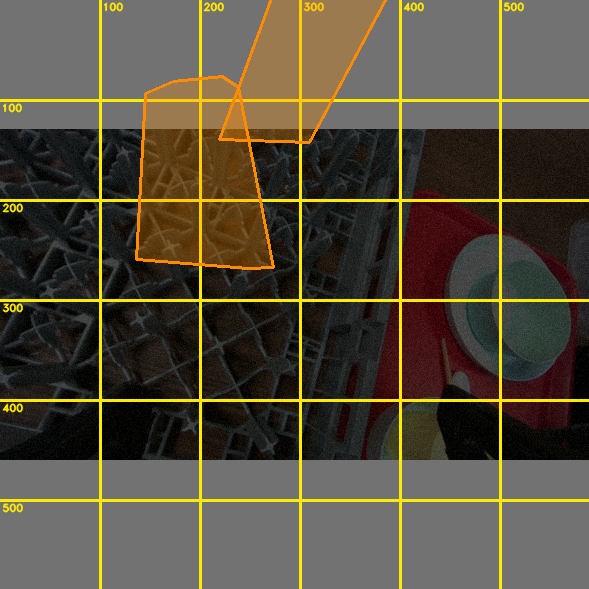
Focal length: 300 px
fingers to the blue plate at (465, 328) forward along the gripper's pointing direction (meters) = 0.237
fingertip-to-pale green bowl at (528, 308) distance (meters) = 0.425
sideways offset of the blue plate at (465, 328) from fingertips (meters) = right 0.207
